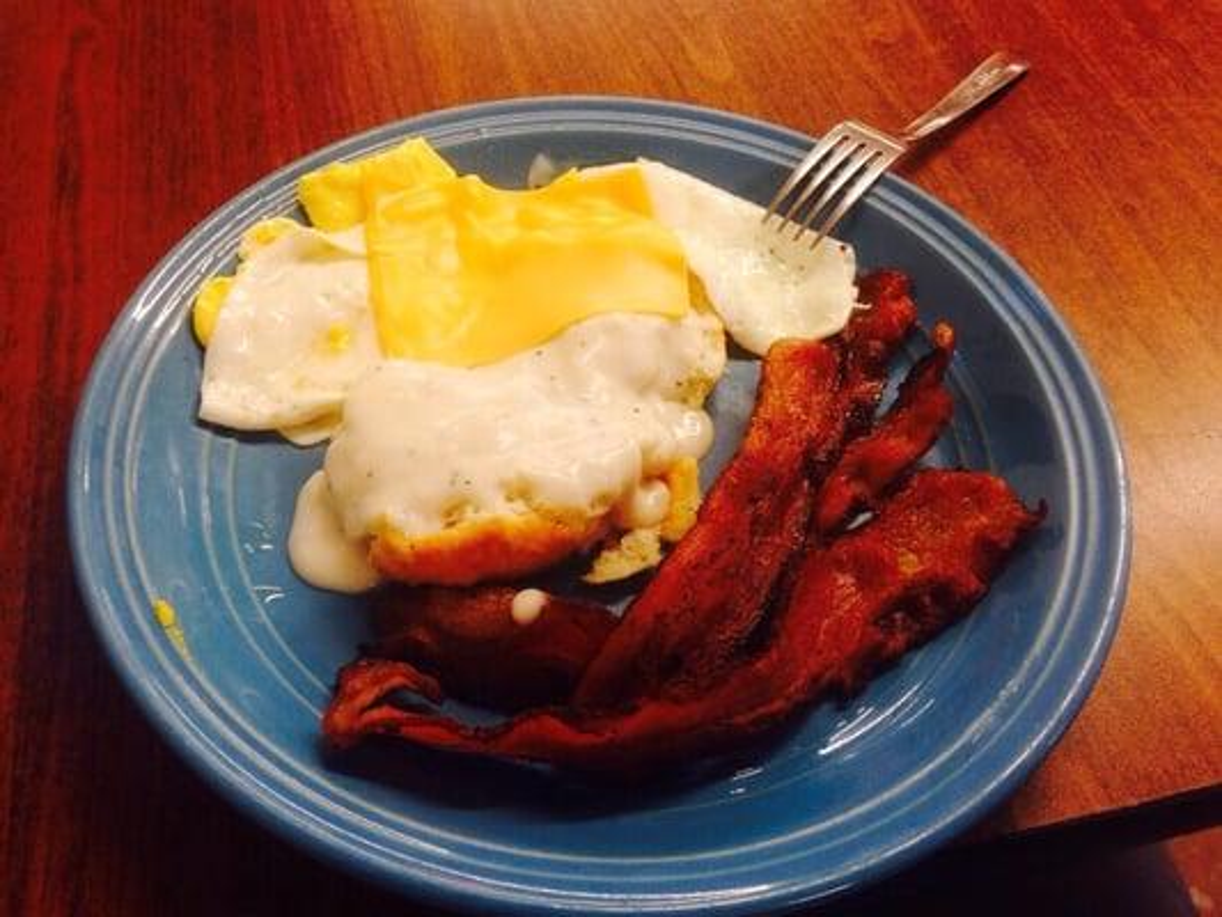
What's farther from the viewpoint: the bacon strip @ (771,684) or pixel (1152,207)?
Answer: pixel (1152,207)
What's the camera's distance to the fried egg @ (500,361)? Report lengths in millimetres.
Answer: approximately 427 millimeters
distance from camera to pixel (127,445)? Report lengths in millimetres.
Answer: approximately 404 millimeters
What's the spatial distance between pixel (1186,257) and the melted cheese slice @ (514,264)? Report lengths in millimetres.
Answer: approximately 184 millimeters
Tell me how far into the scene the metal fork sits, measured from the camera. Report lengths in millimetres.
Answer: approximately 470 millimeters
